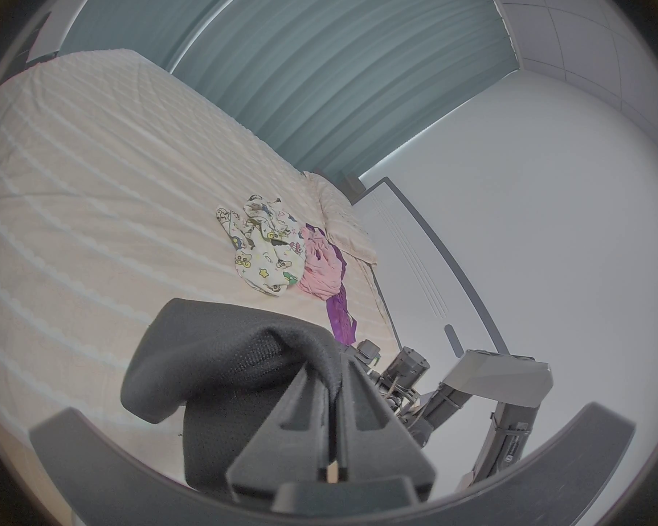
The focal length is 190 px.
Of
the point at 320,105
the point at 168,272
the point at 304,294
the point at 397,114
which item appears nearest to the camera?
the point at 168,272

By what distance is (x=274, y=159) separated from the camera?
3.289 ft

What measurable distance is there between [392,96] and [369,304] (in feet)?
5.27

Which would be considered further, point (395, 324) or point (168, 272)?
point (395, 324)

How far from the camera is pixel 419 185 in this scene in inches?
47.15

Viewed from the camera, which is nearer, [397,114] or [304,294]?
[304,294]

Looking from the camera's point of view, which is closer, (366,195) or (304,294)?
(304,294)

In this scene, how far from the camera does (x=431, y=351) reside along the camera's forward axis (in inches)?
29.15

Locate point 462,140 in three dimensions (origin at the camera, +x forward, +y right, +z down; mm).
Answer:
(1064, 1007, -920)

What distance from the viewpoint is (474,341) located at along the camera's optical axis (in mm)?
630

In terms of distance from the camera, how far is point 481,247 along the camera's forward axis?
77.3 cm

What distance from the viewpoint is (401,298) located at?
95.9 cm

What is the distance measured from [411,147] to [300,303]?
164.0cm

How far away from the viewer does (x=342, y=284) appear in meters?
0.76

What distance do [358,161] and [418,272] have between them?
48.59 inches

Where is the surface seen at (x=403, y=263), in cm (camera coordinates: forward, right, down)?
(103.7, 42.6, 0.2)

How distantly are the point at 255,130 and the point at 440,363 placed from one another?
189.7 centimetres

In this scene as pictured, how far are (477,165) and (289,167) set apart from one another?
123.0cm

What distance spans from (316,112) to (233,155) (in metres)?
0.94

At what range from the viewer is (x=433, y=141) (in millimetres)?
1255

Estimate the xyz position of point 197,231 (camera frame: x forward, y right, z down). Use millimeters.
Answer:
(374, -301, -71)

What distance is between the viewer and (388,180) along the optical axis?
4.570 feet

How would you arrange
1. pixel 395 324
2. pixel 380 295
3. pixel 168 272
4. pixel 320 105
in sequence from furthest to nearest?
1. pixel 320 105
2. pixel 380 295
3. pixel 395 324
4. pixel 168 272
